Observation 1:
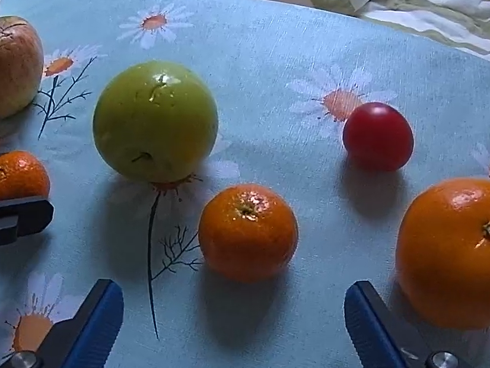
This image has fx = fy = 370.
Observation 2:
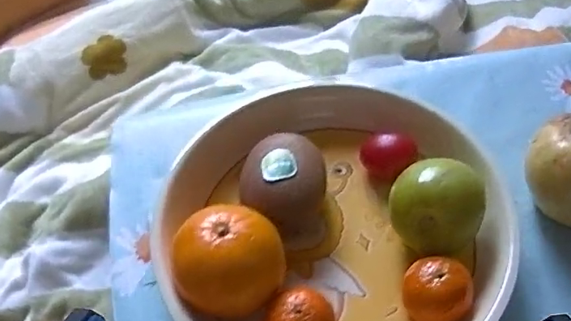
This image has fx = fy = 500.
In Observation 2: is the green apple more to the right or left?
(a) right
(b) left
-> (a) right
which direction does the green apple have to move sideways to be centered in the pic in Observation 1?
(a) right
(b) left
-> (a) right
